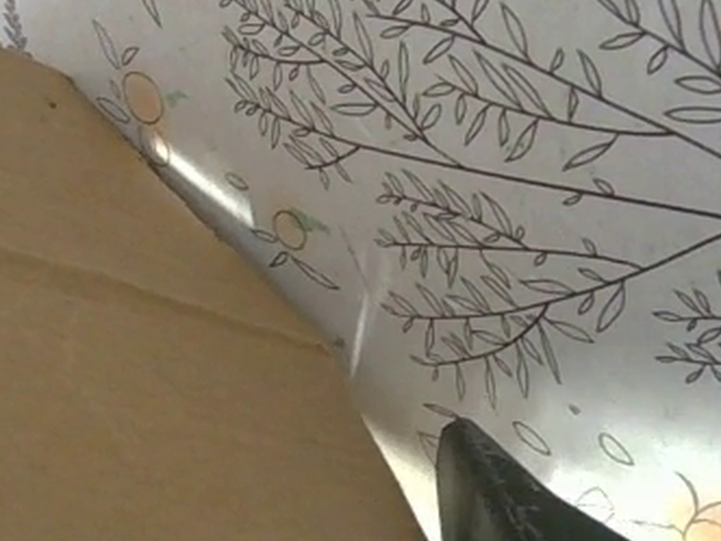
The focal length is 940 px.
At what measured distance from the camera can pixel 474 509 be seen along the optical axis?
10.3 centimetres

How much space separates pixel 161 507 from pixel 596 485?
0.074 meters

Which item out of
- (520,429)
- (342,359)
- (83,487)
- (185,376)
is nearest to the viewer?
(83,487)

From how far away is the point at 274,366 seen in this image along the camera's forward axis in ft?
0.504

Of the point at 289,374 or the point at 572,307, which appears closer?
the point at 572,307

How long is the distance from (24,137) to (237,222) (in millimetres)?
42

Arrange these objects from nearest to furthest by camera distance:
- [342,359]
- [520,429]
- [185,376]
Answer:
[185,376]
[520,429]
[342,359]

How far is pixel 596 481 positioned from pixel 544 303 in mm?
31

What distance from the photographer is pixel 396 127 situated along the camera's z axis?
0.143 meters

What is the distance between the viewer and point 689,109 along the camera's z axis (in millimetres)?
110

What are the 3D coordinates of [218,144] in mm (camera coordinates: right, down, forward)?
(-27, -23, 177)

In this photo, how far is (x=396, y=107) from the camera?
0.141 m

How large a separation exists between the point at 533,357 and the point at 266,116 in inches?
2.42

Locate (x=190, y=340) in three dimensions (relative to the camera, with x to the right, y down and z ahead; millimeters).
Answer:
(-26, 11, 141)

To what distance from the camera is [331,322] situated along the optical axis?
6.93 inches

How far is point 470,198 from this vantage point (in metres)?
0.139

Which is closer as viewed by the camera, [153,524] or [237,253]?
[153,524]

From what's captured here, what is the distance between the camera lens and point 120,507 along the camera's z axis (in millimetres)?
96

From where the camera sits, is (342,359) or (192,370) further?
(342,359)

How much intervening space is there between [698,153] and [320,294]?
8.1 cm

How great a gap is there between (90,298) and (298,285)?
0.175ft

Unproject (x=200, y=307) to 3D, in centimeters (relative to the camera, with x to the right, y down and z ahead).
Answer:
(-2.6, 0.6, 15.3)

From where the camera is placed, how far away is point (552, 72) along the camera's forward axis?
12.0 centimetres
